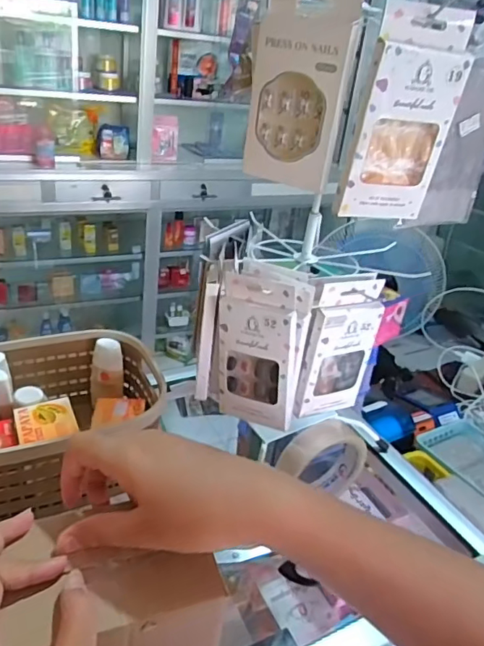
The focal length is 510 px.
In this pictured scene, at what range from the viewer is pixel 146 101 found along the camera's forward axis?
5.697ft

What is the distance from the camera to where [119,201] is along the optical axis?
173.8 centimetres

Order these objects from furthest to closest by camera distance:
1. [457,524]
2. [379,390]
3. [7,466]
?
[379,390] > [457,524] > [7,466]

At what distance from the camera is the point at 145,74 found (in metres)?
1.686

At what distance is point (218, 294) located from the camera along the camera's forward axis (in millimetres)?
464

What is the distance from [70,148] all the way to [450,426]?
158.1 cm

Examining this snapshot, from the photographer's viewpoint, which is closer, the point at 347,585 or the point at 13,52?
the point at 347,585

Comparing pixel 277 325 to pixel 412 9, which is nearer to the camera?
pixel 412 9

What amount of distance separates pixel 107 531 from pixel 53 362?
0.289 metres

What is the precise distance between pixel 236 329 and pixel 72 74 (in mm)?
1578

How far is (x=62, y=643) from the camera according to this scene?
266 millimetres

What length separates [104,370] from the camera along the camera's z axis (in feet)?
1.855

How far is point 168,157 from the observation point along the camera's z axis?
190.8 cm

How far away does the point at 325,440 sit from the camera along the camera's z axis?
0.496m

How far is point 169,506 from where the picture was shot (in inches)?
11.57

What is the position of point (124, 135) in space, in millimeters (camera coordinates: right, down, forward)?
(-436, -698, 1830)

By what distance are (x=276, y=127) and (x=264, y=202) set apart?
1.552m

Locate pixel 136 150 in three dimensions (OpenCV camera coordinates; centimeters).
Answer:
(-39.3, -64.4, 183.4)

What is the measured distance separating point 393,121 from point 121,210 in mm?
1534

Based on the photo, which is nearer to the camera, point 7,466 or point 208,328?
point 7,466

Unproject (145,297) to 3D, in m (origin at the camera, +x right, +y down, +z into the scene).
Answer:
(-0.375, -0.100, 1.939)

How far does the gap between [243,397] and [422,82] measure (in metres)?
0.298

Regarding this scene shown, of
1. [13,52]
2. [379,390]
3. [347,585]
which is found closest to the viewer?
[347,585]
